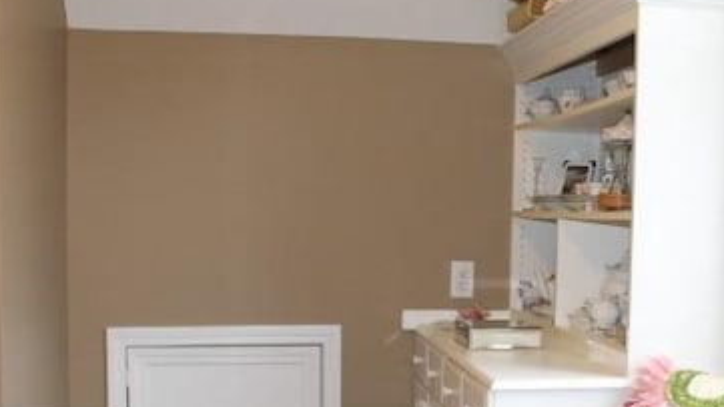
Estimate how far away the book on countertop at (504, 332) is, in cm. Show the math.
Opposite edges: (459, 333), (542, 335)
Real size ≈ 24.9 cm
Apparent size = √((542 − 459)² + (335 − 333)²) = 83 px
Focal length ≈ 1180 px
Distance from the camera = focal length × real size ÷ apparent size = 1180 × 24.9 ÷ 83 = 354.0 cm
